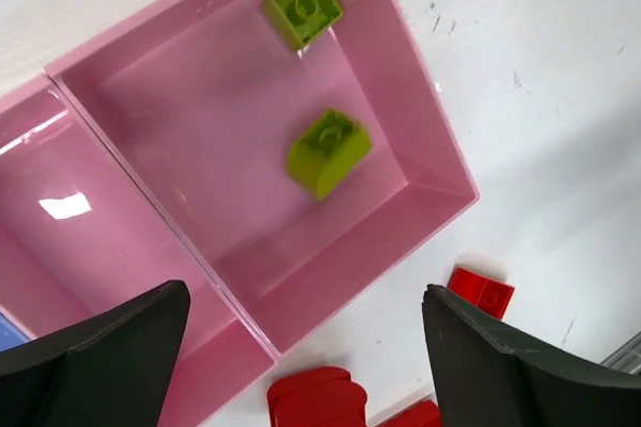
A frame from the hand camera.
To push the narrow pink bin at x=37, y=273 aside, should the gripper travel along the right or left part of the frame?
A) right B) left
B
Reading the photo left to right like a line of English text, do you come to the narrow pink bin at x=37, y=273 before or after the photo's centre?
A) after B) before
B
